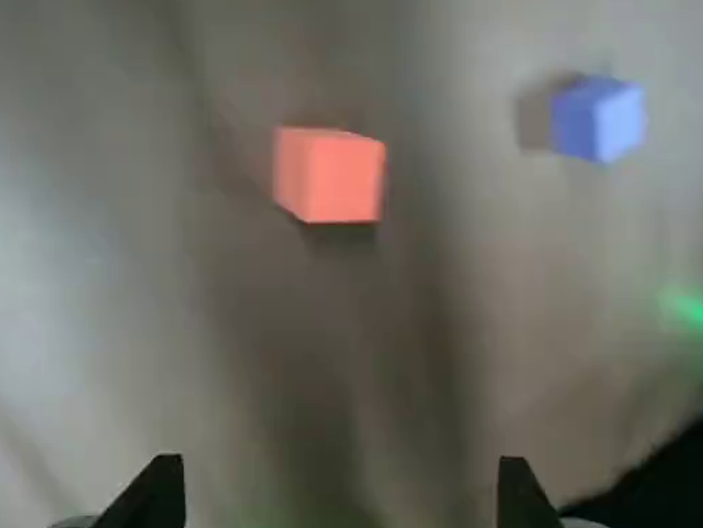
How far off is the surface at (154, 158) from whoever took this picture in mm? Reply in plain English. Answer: Somewhere near 394 millimeters.
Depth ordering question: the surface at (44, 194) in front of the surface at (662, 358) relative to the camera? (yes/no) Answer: yes
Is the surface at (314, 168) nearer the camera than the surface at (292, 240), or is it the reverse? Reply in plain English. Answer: It looks like the surface at (314, 168) is nearer.
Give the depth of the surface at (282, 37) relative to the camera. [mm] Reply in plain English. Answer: Close to 410 millimeters.
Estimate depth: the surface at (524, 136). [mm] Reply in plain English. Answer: Roughly 573 millimeters from the viewpoint.
